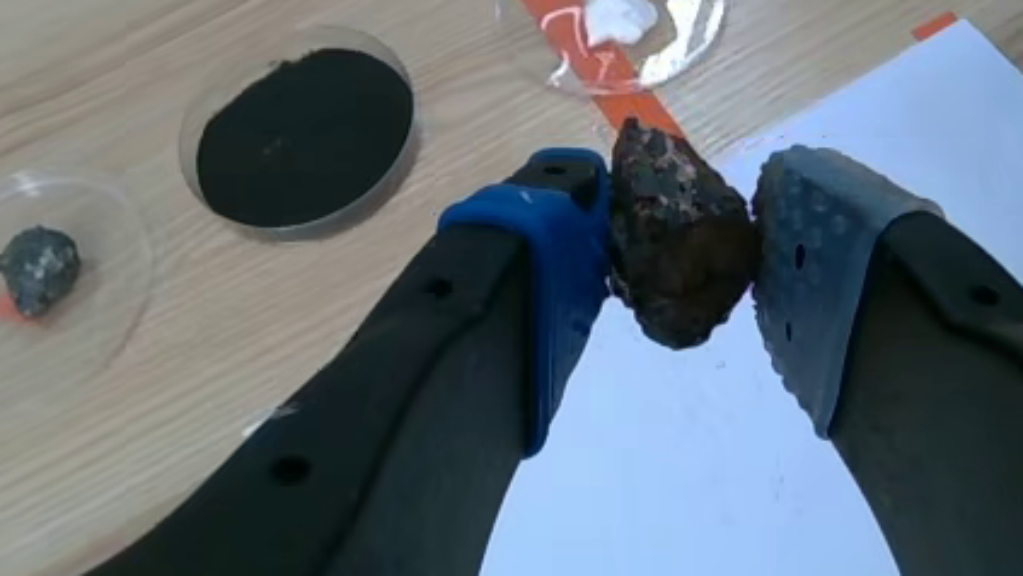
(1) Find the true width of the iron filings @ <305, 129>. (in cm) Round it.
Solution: About 8 cm
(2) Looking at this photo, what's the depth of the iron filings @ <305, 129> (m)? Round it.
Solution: About 0.36 m
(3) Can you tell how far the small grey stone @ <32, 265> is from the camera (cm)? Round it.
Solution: About 32 cm
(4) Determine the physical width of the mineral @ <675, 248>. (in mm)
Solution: About 22 mm
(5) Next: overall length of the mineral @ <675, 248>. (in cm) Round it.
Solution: About 3 cm
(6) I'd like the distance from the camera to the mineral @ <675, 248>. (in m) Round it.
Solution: About 0.14 m
